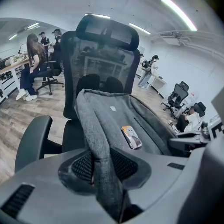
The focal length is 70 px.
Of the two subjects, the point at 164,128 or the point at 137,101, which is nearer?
the point at 164,128

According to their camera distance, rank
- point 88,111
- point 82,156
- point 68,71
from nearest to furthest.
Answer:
point 82,156 → point 88,111 → point 68,71

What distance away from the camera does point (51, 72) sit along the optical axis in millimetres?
870

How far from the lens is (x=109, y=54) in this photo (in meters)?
0.313

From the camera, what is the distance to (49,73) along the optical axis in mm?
840

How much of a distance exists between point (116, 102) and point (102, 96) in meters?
0.058

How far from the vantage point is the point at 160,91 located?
322.1cm

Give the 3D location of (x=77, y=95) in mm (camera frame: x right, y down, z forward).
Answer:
(-192, -95, 330)

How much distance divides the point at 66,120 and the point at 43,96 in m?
0.851

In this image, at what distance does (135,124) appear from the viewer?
21.0 centimetres

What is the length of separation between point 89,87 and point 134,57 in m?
0.373

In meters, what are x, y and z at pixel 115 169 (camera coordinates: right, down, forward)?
(0.008, 0.096, 0.089)

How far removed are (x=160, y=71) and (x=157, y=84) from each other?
29.54 inches

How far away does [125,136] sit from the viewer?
0.159m

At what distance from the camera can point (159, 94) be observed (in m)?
3.261

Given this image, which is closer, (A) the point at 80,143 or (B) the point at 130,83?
(A) the point at 80,143

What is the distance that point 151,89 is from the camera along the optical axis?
3433 mm
